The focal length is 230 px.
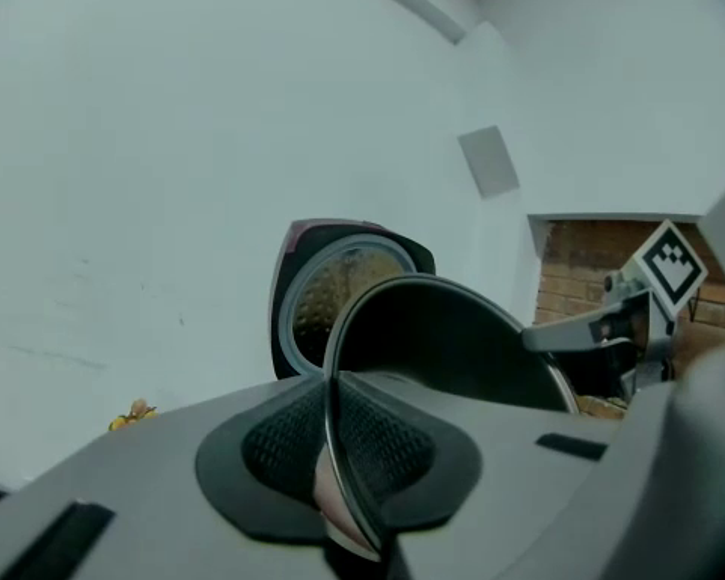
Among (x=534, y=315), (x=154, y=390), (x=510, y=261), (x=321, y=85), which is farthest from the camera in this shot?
(x=534, y=315)

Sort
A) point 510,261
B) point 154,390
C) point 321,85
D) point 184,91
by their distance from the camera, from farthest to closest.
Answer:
point 510,261
point 321,85
point 154,390
point 184,91

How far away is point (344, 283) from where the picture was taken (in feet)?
0.986

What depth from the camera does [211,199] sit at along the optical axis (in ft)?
1.087

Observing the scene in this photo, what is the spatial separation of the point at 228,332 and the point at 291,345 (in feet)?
0.656

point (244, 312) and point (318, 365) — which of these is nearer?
point (318, 365)

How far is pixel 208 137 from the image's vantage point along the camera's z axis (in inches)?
11.79

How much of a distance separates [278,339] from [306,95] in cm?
49.4

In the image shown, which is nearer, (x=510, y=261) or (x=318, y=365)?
(x=318, y=365)

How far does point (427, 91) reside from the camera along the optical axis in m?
0.548

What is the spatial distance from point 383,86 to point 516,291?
72.7cm

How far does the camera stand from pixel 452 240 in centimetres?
69.4

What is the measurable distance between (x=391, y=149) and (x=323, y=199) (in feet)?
0.787

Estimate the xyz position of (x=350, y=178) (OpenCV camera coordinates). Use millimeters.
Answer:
(-23, -251, 473)

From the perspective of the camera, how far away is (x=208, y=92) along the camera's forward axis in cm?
27.3

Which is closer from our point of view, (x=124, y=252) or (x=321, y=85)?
(x=124, y=252)

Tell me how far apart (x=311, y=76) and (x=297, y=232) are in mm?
437

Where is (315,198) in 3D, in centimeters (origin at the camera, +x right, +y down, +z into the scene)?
(-9.4, -19.1, 43.8)

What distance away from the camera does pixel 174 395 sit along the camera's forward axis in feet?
1.147

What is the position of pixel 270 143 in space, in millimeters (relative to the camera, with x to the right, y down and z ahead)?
(-174, -285, 364)

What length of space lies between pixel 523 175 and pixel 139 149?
1009 mm

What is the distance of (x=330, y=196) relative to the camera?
45.6 centimetres

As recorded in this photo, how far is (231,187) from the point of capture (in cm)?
34.5
